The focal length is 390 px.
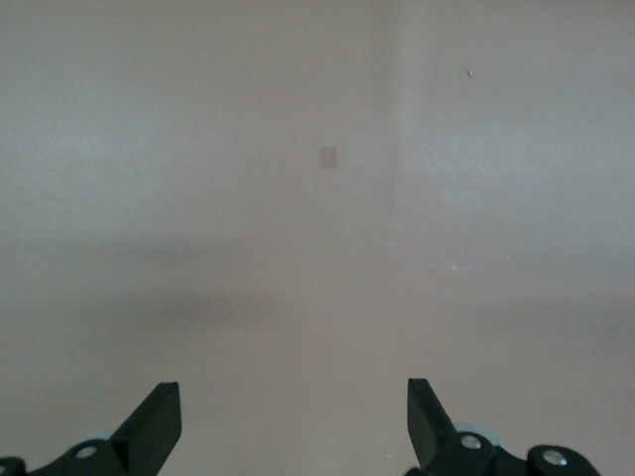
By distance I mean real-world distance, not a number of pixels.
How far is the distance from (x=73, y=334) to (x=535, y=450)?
0.650 metres

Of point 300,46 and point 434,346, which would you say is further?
point 434,346

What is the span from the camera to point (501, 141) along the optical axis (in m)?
0.550

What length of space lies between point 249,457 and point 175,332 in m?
0.234

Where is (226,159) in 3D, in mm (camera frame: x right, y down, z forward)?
(-134, -119, 549)

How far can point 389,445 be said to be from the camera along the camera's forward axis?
0.608 metres

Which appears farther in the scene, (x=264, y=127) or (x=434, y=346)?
(x=434, y=346)

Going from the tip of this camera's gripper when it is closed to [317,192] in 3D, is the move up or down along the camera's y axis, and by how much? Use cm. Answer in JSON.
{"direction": "up", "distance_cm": 13.4}

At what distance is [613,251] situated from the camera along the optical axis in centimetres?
57.2

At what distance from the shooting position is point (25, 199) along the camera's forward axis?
1.810ft

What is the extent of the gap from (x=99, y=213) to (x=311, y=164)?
316mm

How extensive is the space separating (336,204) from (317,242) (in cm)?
6.2

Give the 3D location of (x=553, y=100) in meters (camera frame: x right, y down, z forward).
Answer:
(0.332, -0.202, 0.543)

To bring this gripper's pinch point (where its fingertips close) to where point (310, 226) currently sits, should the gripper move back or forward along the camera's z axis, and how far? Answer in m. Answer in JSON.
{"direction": "forward", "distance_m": 0.398}

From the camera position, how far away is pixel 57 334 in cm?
57.8

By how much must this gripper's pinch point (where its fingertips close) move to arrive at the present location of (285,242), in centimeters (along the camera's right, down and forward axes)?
(-4.1, -6.2, 40.1)

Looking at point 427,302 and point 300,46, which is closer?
point 300,46

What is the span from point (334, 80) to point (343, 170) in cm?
12.4

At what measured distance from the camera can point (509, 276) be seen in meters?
0.576

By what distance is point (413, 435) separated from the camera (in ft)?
0.469

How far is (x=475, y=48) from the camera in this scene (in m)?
0.533

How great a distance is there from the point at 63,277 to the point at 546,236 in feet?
2.367

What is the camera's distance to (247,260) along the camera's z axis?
568 mm

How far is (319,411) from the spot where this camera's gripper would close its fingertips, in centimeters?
48.0

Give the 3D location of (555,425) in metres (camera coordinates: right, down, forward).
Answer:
(0.373, 0.293, 0.607)
